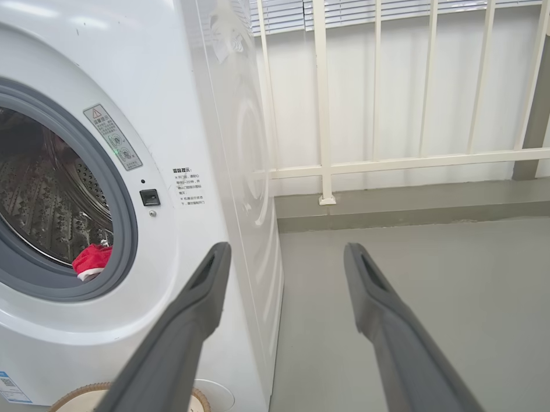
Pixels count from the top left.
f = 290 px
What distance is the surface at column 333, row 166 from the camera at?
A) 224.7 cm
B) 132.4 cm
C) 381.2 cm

B

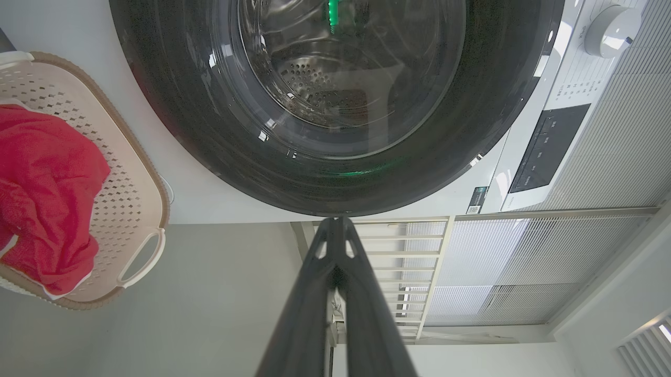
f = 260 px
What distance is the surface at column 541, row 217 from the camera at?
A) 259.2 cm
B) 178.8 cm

B

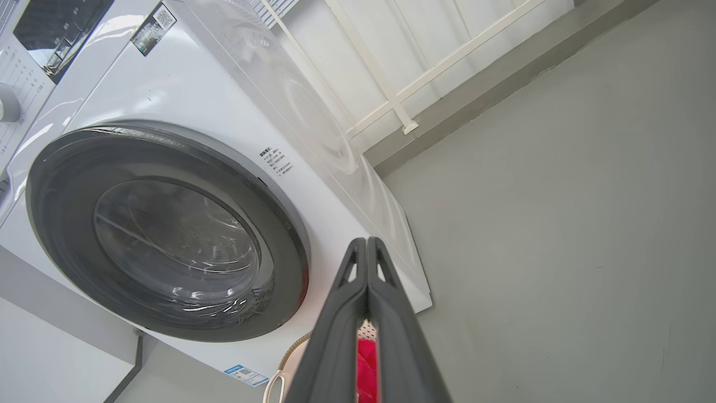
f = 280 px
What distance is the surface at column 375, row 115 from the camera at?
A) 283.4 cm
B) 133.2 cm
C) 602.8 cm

B

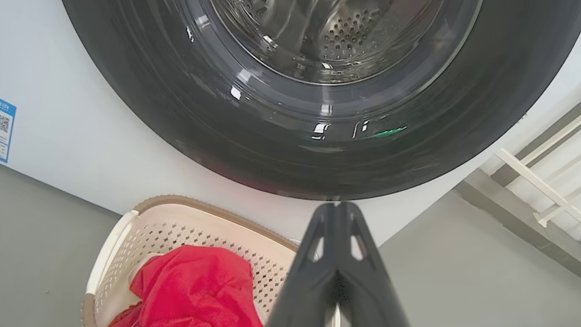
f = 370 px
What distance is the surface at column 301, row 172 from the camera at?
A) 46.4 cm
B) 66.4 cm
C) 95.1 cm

A

